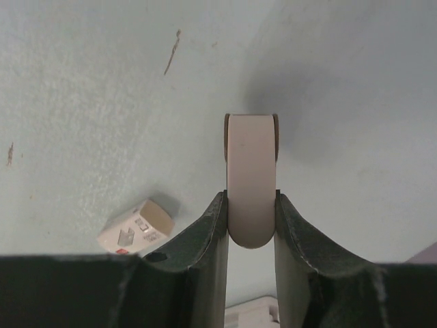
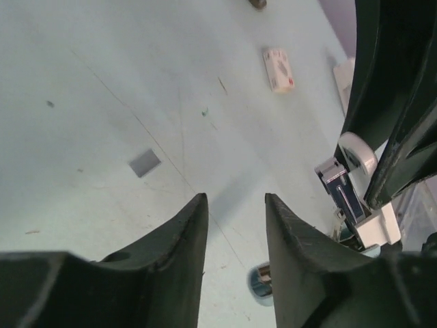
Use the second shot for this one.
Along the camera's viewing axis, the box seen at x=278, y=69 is 385 mm out.
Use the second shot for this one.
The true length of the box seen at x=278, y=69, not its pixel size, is 60 mm.
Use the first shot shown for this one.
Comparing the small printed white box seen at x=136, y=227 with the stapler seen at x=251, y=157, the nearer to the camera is the stapler.
